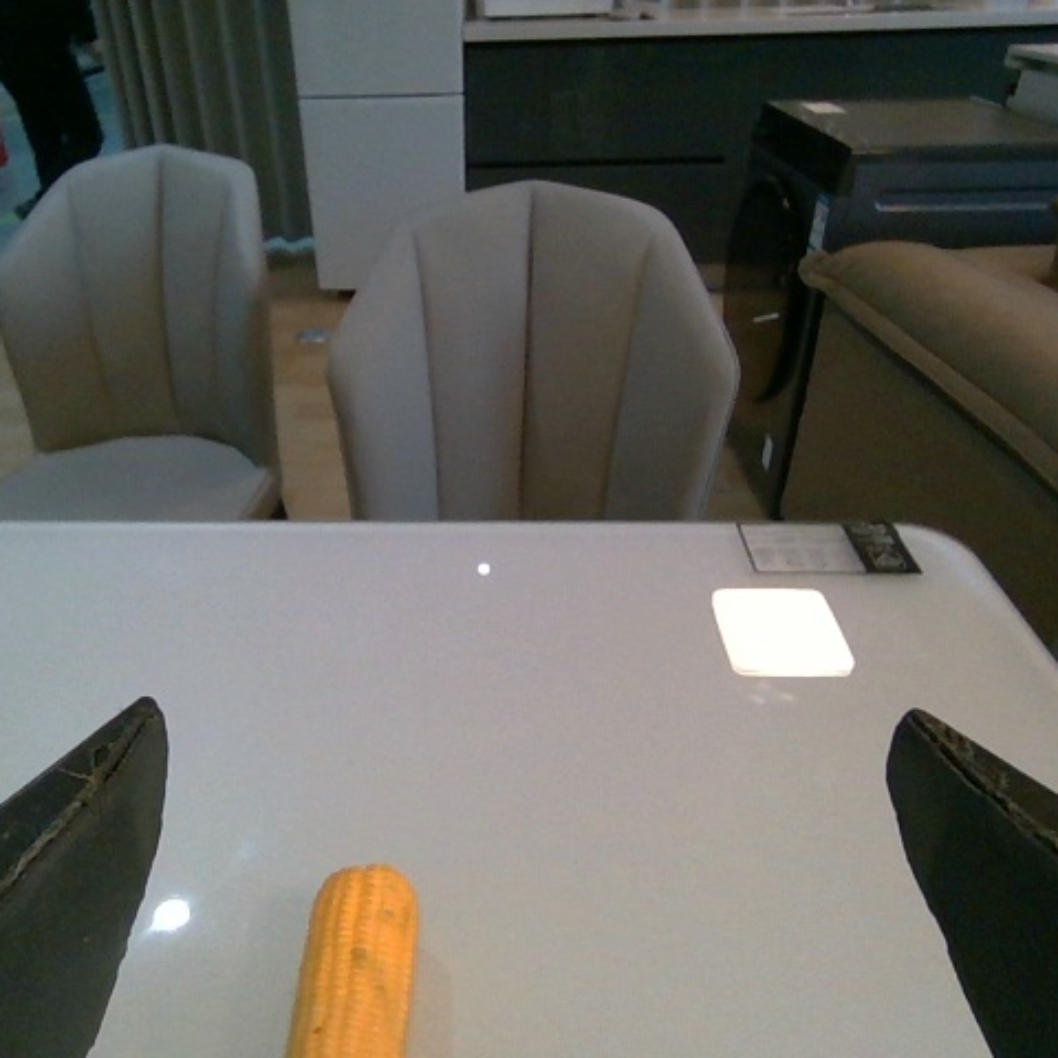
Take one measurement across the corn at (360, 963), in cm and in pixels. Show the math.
True size ~ 4.8 cm
Opposite edges: (306, 956), (415, 971)
Apparent size = sqrt((415 - 306)**2 + (971 - 956)**2) = 110 px
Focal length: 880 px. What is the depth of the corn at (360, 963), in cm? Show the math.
Depth = focal length * true size / apparent size = 880 * 4.8 / 110 = 38.4 cm
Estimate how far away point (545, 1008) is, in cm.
40.6
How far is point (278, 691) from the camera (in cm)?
61.6
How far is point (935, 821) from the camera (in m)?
0.091
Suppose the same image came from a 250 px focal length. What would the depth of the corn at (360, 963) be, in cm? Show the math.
Depth = focal length * true size / apparent size = 250 * 4.8 / 110 = 10.9 cm
